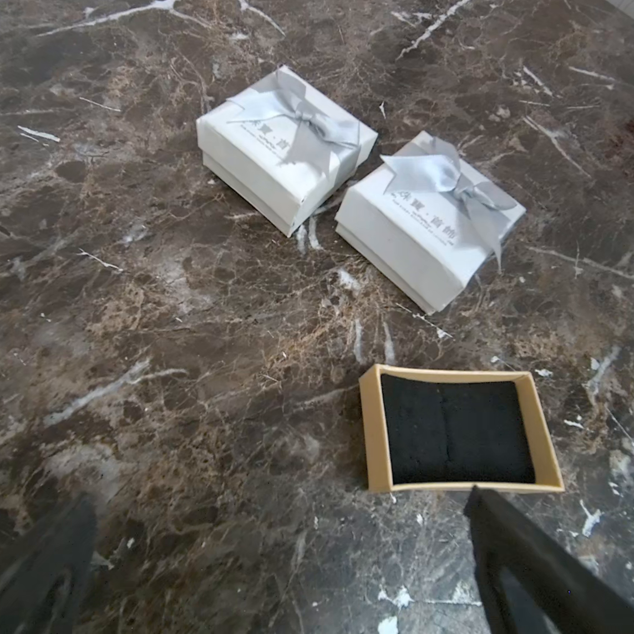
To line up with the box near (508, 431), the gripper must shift right.
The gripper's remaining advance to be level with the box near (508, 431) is 0.061 metres.
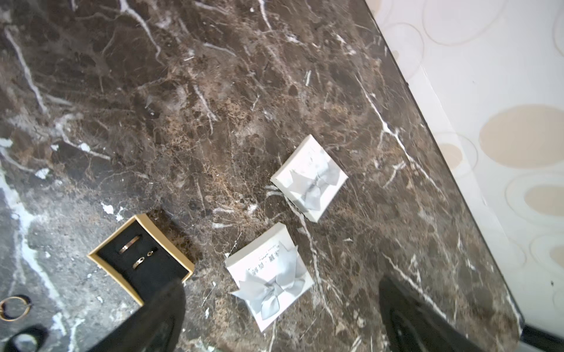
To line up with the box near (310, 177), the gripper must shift right.
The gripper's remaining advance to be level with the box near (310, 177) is 0.151 metres.
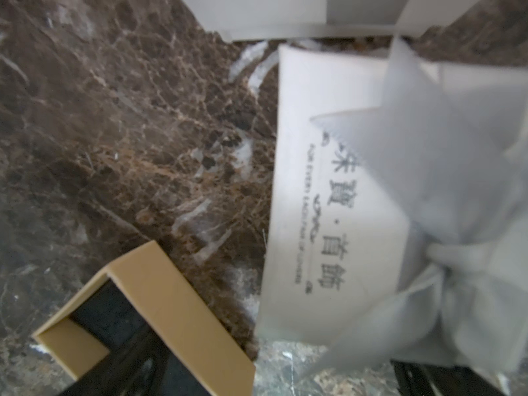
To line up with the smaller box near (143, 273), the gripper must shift left.
